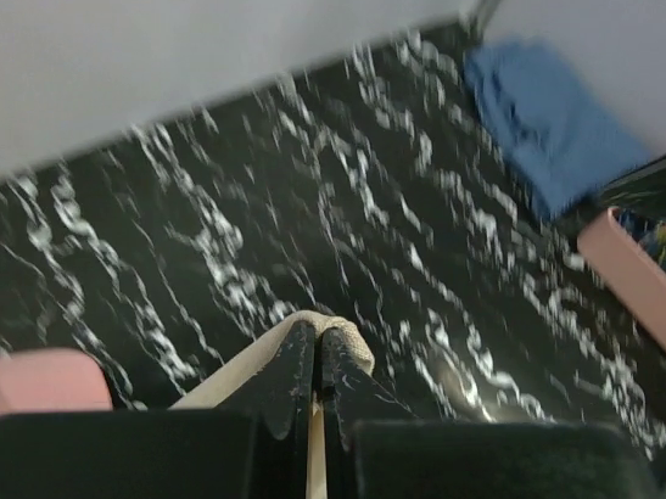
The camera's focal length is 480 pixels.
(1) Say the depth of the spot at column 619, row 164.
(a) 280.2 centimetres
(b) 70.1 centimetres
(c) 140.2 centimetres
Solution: (b) 70.1 centimetres
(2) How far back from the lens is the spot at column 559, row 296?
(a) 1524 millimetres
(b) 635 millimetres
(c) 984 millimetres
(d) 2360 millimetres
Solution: (b) 635 millimetres
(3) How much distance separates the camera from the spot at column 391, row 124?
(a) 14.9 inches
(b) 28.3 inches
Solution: (b) 28.3 inches
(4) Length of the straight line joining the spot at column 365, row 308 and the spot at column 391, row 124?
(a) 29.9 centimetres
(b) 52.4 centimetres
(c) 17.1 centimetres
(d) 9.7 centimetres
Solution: (a) 29.9 centimetres
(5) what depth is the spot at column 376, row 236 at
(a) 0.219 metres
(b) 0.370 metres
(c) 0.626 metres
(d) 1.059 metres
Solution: (c) 0.626 metres
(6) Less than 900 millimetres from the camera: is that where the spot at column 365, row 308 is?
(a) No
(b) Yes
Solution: (b) Yes
